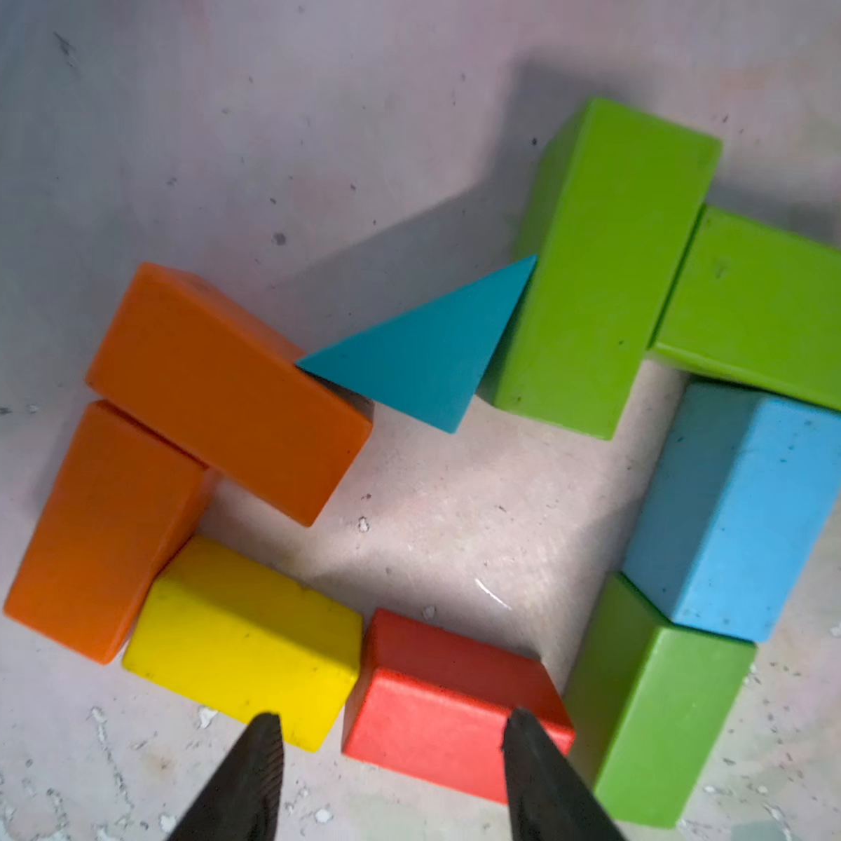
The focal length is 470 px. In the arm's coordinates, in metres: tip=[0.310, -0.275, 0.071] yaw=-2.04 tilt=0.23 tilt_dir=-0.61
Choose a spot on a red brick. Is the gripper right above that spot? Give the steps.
Red brick: pixel (446, 699)
Where the gripper would land: (389, 569)
Offset right in the image: about 0.015 m
Offset up in the image: about -0.024 m
Image right, in the arm's axes = (cos(yaw), sin(yaw)) = (cos(-2.04), sin(-2.04)) = (-0.452, -0.892)
Image up, in the arm's axes = (-sin(yaw), cos(yaw)) = (0.892, -0.452)
Move = offset right * image right + offset up * image up = 0.015 * (-0.452, -0.892) + (-0.024) * (0.892, -0.452) = (-0.028, -0.003) m
Goal = tip + move = (0.310, -0.275) + (-0.028, -0.003) = (0.282, -0.278) m
Length of the move = sqrt((-0.028)^2 + (-0.003)^2) = 0.028 m
Lined up (within 0.02 m)? 0.028 >= 0.02, so no
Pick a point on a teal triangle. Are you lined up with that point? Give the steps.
Teal triangle: pixel (425, 355)
Where the gripper would land: (389, 569)
Offset right in the image: about 0.008 m
Offset up in the image: about 0.064 m
Image right, in the arm's axes = (cos(yaw), sin(yaw)) = (cos(-2.04), sin(-2.04)) = (-0.452, -0.892)
Image up, in the arm's axes = (-sin(yaw), cos(yaw)) = (0.892, -0.452)
Move = offset right * image right + offset up * image up = 0.008 * (-0.452, -0.892) + 0.064 * (0.892, -0.452) = (0.053, -0.036) m
Goal = tip + move = (0.310, -0.275) + (0.053, -0.036) = (0.363, -0.311) m
Length of the move = sqrt(0.053^2 + (-0.036)^2) = 0.064 m
Lined up (within 0.02 m)? 0.064 >= 0.02, so no
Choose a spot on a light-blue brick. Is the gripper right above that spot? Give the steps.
Light-blue brick: pixel (743, 509)
Where the gripper would land: (389, 569)
Offset right in the image: about 0.087 m
Offset up in the image: about 0.028 m
Image right, in the arm's axes = (cos(yaw), sin(yaw)) = (cos(-2.04), sin(-2.04)) = (-0.452, -0.892)
Image up, in the arm's axes = (-sin(yaw), cos(yaw)) = (0.892, -0.452)
Move = offset right * image right + offset up * image up = 0.087 * (-0.452, -0.892) + 0.028 * (0.892, -0.452) = (-0.014, -0.090) m
Goal = tip + move = (0.310, -0.275) + (-0.014, -0.090) = (0.296, -0.365) m
Length of the move = sqrt((-0.014)^2 + (-0.090)^2) = 0.091 m
Lined up (within 0.02 m)? 0.091 >= 0.02, so no
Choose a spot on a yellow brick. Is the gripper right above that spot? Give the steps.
Yellow brick: pixel (242, 639)
Where the gripper would land: (389, 569)
Offset right in the image: about -0.038 m
Offset up in the image: about -0.003 m
Image right, in the arm's axes = (cos(yaw), sin(yaw)) = (cos(-2.04), sin(-2.04)) = (-0.452, -0.892)
Image up, in the arm's axes = (-sin(yaw), cos(yaw)) = (0.892, -0.452)
Move = offset right * image right + offset up * image up = -0.038 * (-0.452, -0.892) + (-0.003) * (0.892, -0.452) = (0.015, 0.035) m
Goal = tip + move = (0.310, -0.275) + (0.015, 0.035) = (0.325, -0.240) m
Length of the move = sqrt(0.015^2 + 0.035^2) = 0.038 m
Lined up (within 0.02 m)? 0.038 >= 0.02, so no
